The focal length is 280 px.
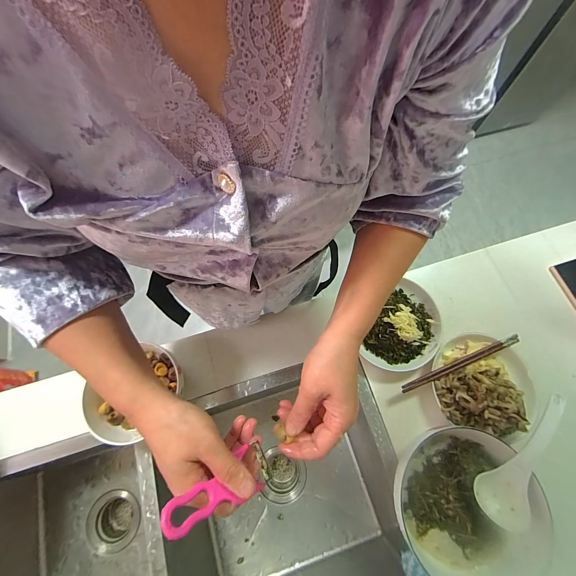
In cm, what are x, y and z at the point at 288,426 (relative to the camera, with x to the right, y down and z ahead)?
(0.1, 14.4, 28.9)

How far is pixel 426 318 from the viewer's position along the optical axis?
20.96 inches

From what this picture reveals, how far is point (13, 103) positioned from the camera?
0.156 m

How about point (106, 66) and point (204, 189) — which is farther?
point (204, 189)

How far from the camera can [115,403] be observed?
0.249 meters

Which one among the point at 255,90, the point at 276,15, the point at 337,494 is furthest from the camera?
the point at 337,494

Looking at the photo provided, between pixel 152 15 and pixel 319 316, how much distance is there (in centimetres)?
47.4

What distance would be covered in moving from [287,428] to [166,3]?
32.6 cm

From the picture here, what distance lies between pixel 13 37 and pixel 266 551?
31.27 inches

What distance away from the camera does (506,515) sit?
15.15 inches

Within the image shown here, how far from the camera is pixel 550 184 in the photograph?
1713 millimetres

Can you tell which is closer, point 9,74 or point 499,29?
point 9,74

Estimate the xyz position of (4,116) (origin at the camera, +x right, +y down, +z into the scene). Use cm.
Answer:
(-16.3, -9.9, 16.0)

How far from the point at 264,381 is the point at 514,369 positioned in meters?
0.458

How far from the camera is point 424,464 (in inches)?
17.19

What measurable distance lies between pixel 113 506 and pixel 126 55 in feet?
2.716

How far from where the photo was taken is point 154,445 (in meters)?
0.243

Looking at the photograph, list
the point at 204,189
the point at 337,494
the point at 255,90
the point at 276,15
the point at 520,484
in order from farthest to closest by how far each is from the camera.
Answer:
1. the point at 337,494
2. the point at 520,484
3. the point at 204,189
4. the point at 255,90
5. the point at 276,15

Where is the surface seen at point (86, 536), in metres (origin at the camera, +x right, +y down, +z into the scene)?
(-0.412, 0.508, 0.570)

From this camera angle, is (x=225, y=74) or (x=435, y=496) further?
(x=435, y=496)

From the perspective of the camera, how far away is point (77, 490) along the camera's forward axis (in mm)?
595

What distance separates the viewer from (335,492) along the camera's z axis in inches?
24.08

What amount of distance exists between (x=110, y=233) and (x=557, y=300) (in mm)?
798
